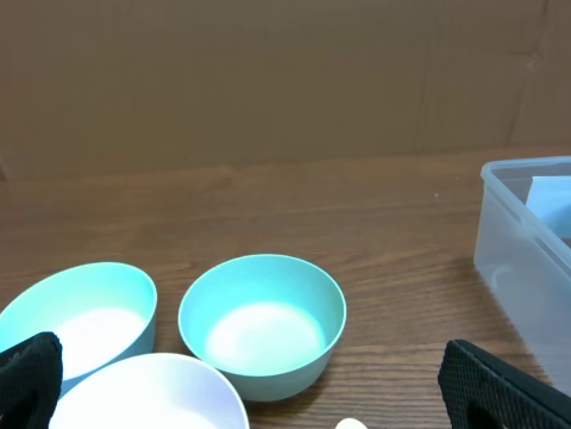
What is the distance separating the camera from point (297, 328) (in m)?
0.316

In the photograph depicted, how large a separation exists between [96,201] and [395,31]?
47.1 centimetres

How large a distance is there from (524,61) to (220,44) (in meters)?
0.422

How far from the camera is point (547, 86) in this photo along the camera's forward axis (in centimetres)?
58.3

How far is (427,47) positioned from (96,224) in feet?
1.637

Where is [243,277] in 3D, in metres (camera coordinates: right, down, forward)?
(-0.036, 0.053, 0.326)

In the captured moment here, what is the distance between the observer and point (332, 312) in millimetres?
290

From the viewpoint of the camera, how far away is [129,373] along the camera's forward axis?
9.20 inches

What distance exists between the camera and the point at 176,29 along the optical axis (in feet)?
1.656

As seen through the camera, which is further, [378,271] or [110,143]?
[110,143]

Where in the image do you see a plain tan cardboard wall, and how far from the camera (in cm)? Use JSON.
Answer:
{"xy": [228, 82], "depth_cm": 54.6}

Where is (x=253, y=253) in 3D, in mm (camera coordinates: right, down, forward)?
(-34, 41, 412)

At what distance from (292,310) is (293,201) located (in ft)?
0.653

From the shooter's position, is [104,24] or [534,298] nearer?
[534,298]

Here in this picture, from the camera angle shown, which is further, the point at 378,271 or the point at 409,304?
the point at 378,271

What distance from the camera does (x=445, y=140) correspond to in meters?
0.614

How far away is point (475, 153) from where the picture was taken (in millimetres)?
611

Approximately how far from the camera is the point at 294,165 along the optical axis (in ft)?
1.978
